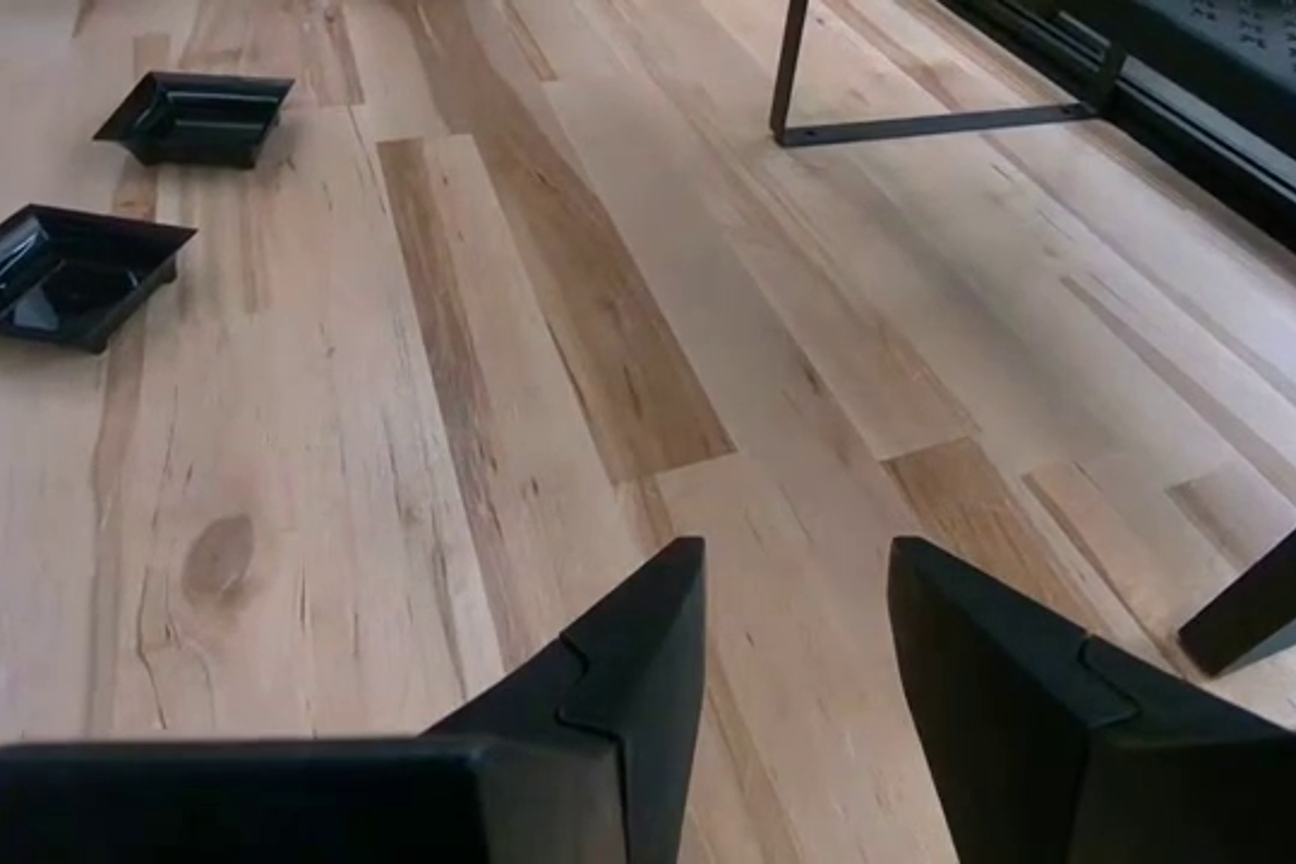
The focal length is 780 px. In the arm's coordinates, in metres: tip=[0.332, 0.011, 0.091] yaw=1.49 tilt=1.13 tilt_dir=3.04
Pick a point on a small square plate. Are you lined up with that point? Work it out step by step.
Small square plate: at (61, 272)
Where the gripper would land if lowered straight down: (766, 819)
Gap right in the picture ≈ -0.251 m
Gap up in the picture ≈ 0.170 m
Picture right, in the arm's axes = (cos(yaw), sin(yaw)) = (cos(1.49), sin(1.49)) = (0.081, 0.997)
Picture up, in the arm's axes = (-sin(yaw), cos(yaw)) = (-0.997, 0.081)
Move = gap right × picture right + gap up × picture up = -0.251 × (0.081, 0.997) + 0.170 × (-0.997, 0.081) = (-0.190, -0.236) m
Target = tip + move = (0.332, 0.011) + (-0.190, -0.236) = (0.142, -0.225) m
Distance to move = √((-0.190)² + (-0.236)²) = 0.303 m
Lined up (within 0.02 m)? 0.303 ≥ 0.02, so no
